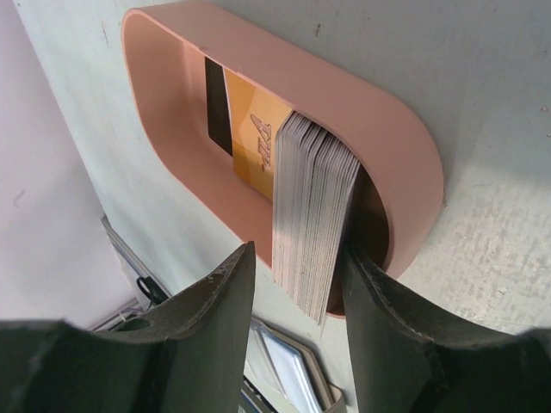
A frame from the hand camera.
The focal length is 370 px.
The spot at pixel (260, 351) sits 15.6 in from the camera.
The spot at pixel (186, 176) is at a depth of 9.9 in.
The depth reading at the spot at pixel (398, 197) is 4.7 in.
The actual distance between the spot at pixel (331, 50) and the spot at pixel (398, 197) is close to 3.0 in.
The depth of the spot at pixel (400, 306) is 3.2 in.
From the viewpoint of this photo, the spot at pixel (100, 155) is 22.6 in away.
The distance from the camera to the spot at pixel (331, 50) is 6.2 in.
